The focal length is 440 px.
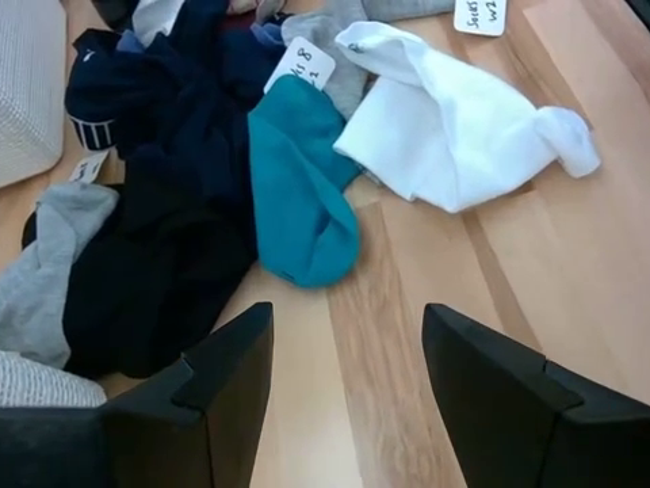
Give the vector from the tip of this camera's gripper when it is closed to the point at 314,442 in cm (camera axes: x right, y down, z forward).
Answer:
(-1.2, 8.7, 12.5)

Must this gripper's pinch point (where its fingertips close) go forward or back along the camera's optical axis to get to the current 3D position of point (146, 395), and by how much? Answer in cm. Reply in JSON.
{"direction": "back", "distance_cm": 4.9}

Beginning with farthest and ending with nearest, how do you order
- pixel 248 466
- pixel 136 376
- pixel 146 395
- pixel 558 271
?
pixel 136 376 > pixel 558 271 > pixel 248 466 > pixel 146 395

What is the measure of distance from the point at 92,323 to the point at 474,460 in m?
0.252

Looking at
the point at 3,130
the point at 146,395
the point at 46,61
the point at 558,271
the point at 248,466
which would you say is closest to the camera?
the point at 146,395

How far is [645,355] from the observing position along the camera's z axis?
0.675ft

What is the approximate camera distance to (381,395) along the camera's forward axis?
0.235 metres

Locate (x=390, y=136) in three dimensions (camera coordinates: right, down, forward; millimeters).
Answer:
(41, -68, 279)

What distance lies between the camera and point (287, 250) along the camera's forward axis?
0.271 m

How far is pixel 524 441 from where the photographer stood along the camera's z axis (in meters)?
0.065

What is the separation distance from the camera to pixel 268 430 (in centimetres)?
24.6

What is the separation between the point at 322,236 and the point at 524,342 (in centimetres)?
12.3

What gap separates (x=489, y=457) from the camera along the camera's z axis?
0.076 meters

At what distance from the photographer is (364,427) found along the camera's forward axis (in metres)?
0.230

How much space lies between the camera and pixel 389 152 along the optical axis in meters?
0.277

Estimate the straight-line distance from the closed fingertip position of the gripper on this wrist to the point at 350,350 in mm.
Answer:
146

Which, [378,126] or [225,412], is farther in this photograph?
[378,126]

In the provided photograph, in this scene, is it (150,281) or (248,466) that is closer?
(248,466)

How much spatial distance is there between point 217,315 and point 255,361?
0.679 feet

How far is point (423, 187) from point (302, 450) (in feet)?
0.537

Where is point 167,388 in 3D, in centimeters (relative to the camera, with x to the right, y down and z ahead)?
(-2.3, 2.1, 6.3)

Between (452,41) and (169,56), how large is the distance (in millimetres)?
203

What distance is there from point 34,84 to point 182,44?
0.172 metres

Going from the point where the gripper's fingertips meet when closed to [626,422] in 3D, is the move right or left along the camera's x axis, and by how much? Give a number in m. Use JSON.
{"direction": "right", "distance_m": 0.026}

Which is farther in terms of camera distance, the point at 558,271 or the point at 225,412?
the point at 558,271

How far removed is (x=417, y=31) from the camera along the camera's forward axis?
13.02 inches

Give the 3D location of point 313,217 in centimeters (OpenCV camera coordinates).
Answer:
(-0.7, -1.6, 27.2)
